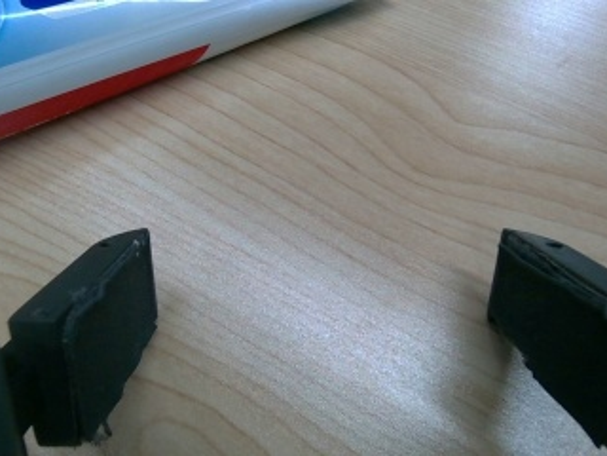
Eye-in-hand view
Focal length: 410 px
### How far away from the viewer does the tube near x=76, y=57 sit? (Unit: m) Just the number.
0.114

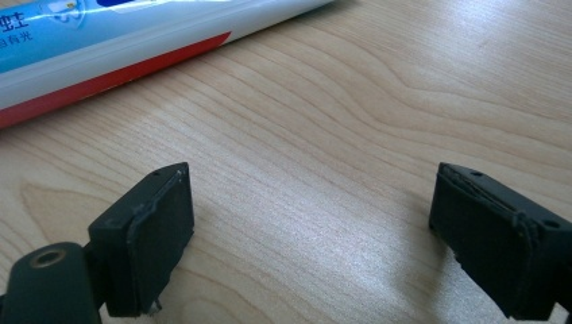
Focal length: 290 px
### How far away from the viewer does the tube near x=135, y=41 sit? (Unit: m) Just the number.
0.116

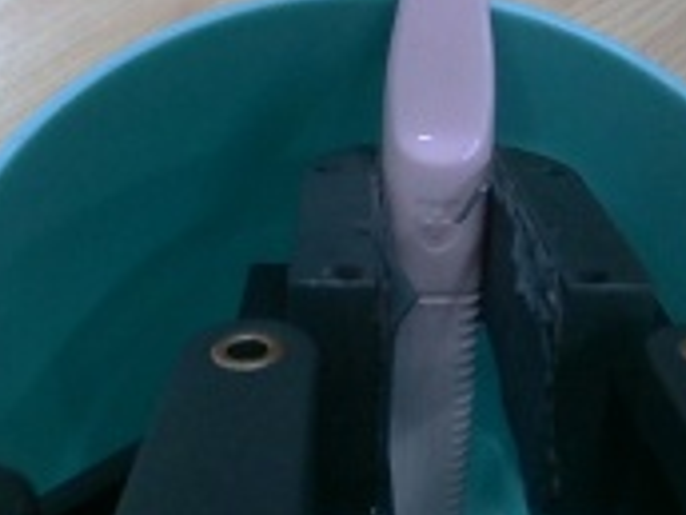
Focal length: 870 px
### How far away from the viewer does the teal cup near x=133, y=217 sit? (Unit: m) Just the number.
0.107

